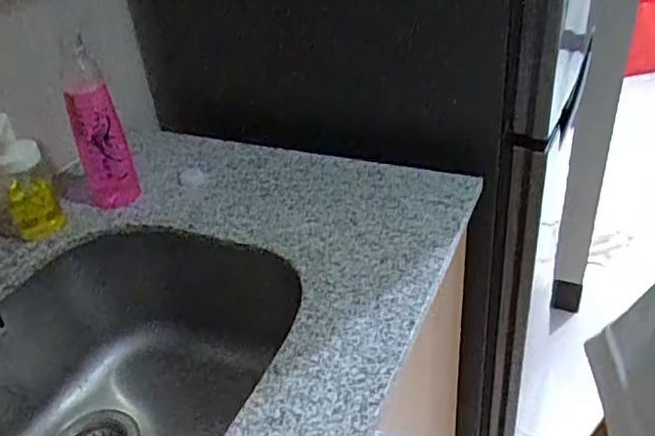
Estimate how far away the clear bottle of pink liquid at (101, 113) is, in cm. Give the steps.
Edge pixels: (77, 33), (126, 206)
True size ~ 23.7 cm
Size in pixels = sqrt((126 - 77)**2 + (206 - 33)**2) = 180 px
Focal length ~ 620 px
Distance from the camera = focal length * true size / size in pixels = 620 * 23.7 / 180 = 81.6 cm
